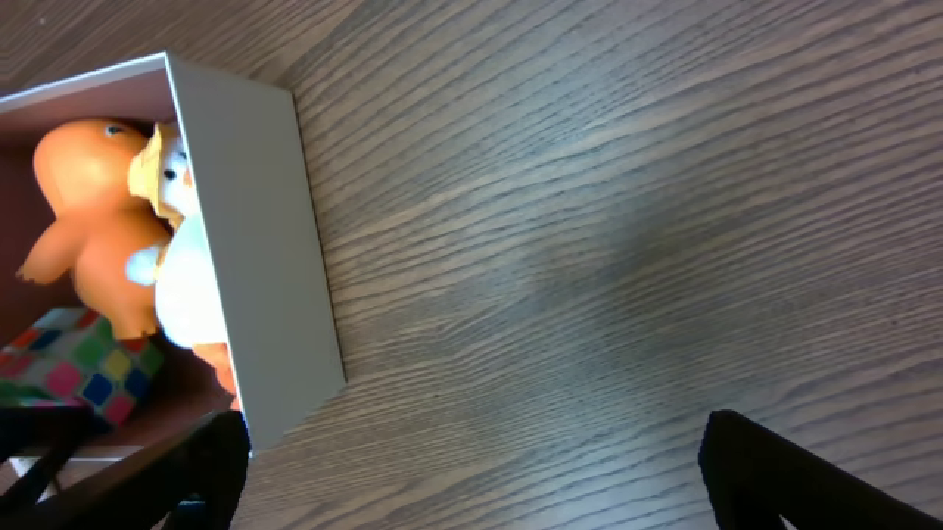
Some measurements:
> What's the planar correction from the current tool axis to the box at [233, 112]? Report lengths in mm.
Left 118 millimetres, then up 41 millimetres.
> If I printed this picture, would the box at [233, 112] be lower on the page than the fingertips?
No.
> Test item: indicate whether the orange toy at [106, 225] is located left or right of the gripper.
Left.
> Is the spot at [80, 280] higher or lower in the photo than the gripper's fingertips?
Higher.
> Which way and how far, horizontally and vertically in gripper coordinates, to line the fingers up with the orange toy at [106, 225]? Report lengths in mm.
Left 213 millimetres, then down 24 millimetres.
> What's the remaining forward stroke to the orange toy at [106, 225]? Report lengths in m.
0.188 metres.
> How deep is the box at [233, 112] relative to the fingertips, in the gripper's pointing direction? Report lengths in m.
0.175 metres.
